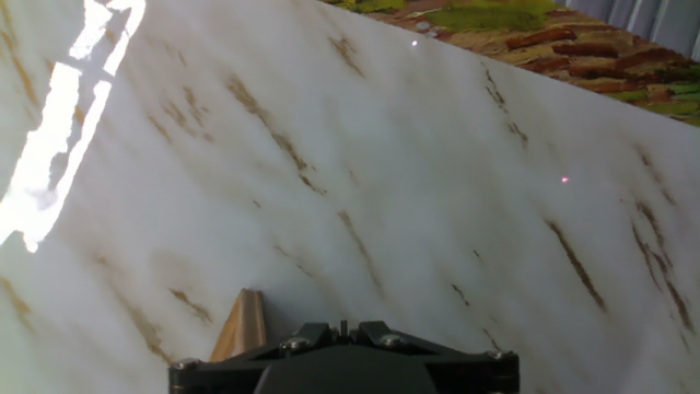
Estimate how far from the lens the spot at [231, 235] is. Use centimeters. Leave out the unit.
42.6
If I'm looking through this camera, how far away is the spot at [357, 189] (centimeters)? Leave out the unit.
42.5
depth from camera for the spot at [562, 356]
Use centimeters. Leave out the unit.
41.9
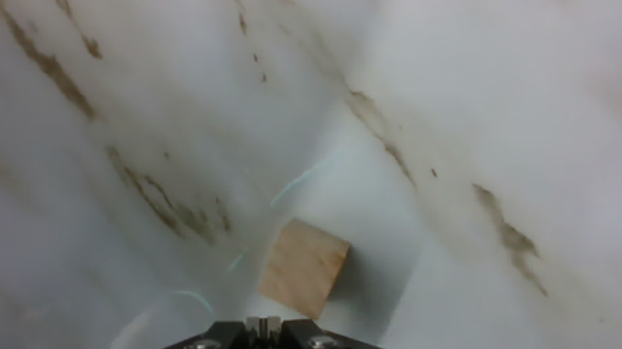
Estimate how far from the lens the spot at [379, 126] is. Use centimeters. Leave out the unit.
28.3
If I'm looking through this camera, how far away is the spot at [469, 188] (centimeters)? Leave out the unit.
28.0
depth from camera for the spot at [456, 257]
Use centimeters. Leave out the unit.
28.4
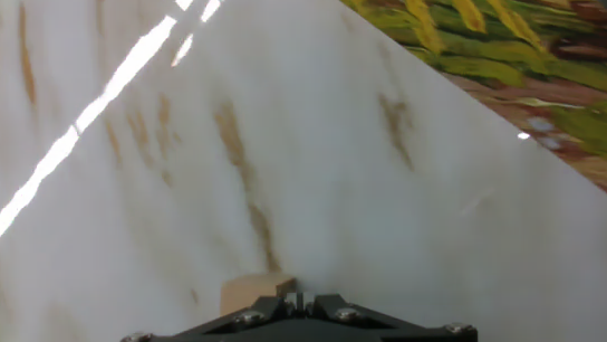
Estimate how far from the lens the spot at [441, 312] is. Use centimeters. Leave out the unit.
26.2
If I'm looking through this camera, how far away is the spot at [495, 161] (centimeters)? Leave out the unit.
26.0
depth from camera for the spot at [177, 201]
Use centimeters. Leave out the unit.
30.3
